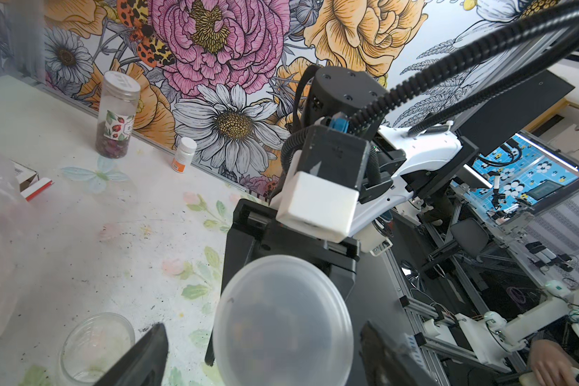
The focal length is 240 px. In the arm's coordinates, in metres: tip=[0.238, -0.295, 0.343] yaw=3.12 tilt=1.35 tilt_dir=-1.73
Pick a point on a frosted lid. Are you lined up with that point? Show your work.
Frosted lid: at (282, 338)
Where the gripper would land if it went straight down: (268, 337)
Error right in the picture ≈ 0.003 m
Error up in the picture ≈ -0.002 m
Picture right, in the arm's axes = (cos(yaw), sin(yaw)) = (cos(3.12), sin(3.12)) = (-1.000, 0.022)
Picture up, in the arm's axes = (-sin(yaw), cos(yaw)) = (-0.022, -1.000)
Move = error right * picture right + error up * picture up = 0.003 * (-1.000, 0.022) + (-0.002) * (-0.022, -1.000) = (-0.003, 0.002) m
Target = tip + move = (0.238, -0.295) + (-0.003, 0.002) = (0.235, -0.293) m
Length of the move = sqrt((-0.003)^2 + 0.002^2) = 0.004 m
Lined up (within 0.02 m)? 0.004 < 0.02, so yes
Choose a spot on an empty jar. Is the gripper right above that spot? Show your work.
Empty jar: at (96, 350)
Where the gripper would land if it went straight down: (268, 337)
Error right in the picture ≈ -0.062 m
Error up in the picture ≈ 0.034 m (as if seen from straight overhead; perspective puts the point's pixel below the landing spot)
Picture right, in the arm's axes = (cos(yaw), sin(yaw)) = (cos(3.12), sin(3.12)) = (-1.000, 0.022)
Picture up, in the arm's axes = (-sin(yaw), cos(yaw)) = (-0.022, -1.000)
Move = error right * picture right + error up * picture up = -0.062 * (-1.000, 0.022) + 0.034 * (-0.022, -1.000) = (0.061, -0.035) m
Target = tip + move = (0.238, -0.295) + (0.061, -0.035) = (0.299, -0.330) m
Length of the move = sqrt(0.061^2 + (-0.035)^2) = 0.070 m
Lined up (within 0.02 m)? 0.070 >= 0.02, so no
